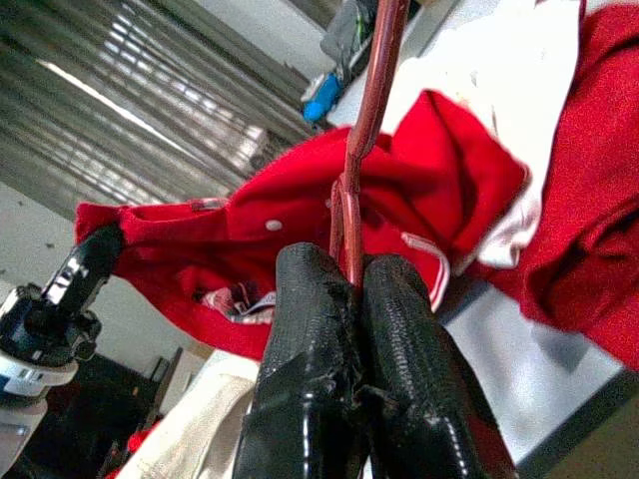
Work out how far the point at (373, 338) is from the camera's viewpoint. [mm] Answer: 67 millimeters
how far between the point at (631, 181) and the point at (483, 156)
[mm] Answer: 88 millimeters
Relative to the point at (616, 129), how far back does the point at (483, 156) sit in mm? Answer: 58 millimeters
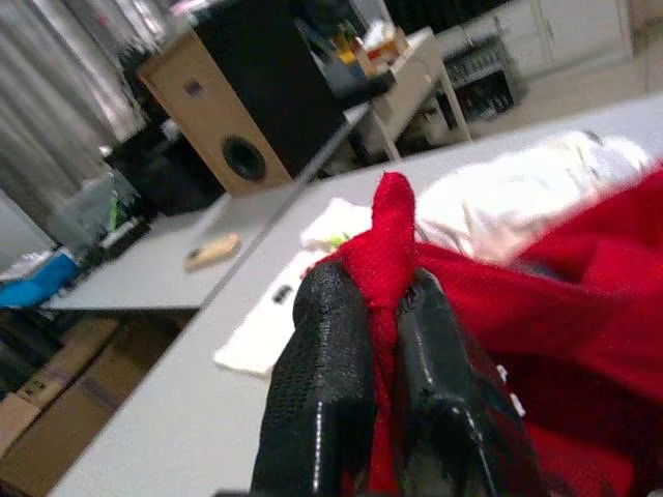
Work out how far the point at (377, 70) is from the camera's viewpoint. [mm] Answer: 1135 millimeters
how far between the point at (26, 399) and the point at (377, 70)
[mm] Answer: 1285 millimeters
